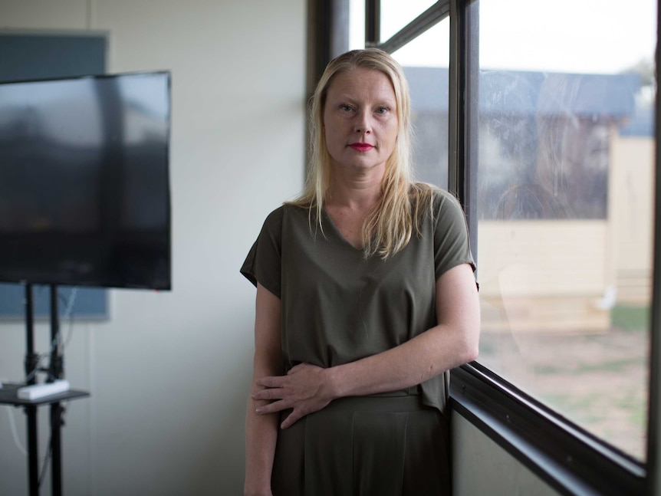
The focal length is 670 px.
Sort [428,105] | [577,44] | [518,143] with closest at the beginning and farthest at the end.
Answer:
[577,44], [518,143], [428,105]

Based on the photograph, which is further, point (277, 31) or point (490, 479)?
point (277, 31)

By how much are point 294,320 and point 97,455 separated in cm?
225

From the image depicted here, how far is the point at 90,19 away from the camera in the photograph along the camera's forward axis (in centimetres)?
308

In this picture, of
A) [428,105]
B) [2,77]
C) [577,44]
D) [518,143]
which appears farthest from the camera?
[2,77]

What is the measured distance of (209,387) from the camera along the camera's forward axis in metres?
3.22

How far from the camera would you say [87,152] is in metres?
2.42

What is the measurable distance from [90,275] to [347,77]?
143 centimetres

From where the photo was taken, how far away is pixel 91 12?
308cm

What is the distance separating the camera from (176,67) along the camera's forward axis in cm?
314

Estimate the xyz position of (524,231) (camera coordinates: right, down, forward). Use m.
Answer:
(0.41, -0.04, 1.42)

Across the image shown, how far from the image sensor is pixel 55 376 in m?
2.45

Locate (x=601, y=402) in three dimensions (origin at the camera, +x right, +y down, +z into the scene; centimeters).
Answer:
(45, 26, 111)

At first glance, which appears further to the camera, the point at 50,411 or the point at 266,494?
the point at 50,411

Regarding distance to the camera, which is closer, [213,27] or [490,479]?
[490,479]

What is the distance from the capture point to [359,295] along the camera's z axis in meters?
1.32

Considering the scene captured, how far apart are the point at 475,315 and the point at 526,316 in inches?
7.2

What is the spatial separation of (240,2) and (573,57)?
89.2 inches

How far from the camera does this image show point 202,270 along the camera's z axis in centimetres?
318

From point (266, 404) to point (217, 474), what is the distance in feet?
6.52

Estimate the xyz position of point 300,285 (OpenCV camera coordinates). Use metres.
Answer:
(-0.06, 0.08, 1.34)

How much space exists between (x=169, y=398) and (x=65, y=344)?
544 mm

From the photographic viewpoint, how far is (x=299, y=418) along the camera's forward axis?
4.50 ft
